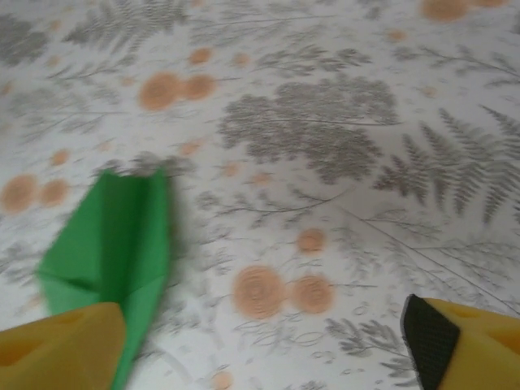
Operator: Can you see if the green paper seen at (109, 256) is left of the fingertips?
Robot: yes
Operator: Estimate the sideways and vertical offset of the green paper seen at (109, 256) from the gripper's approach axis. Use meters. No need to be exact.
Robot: left: 0.12 meters / down: 0.07 meters
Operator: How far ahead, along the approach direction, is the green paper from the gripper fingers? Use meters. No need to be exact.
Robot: 0.13 meters
